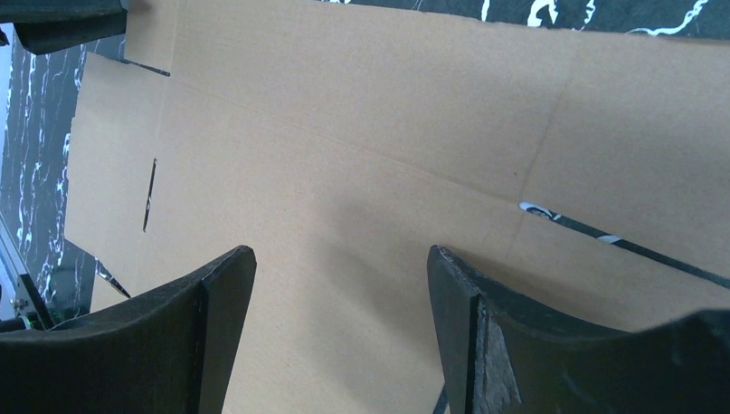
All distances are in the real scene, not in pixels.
Input: Distance from pixel [526, 31] to pixel [612, 241]?
Output: 7.5 cm
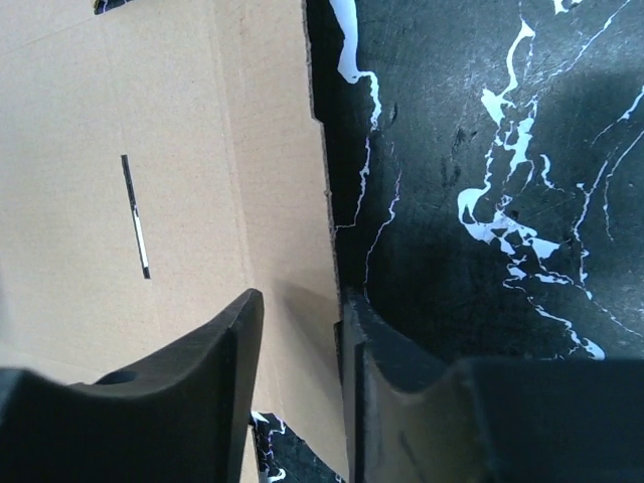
Input: Distance from pixel [162, 302] to pixel [330, 149]?
Output: 11.6 cm
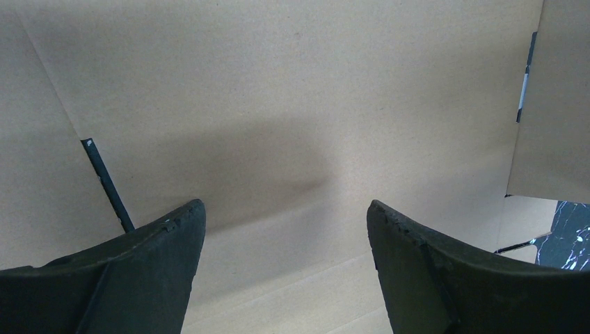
Input: Distance from pixel [246, 211] to pixel [408, 284]?
Output: 8.9 cm
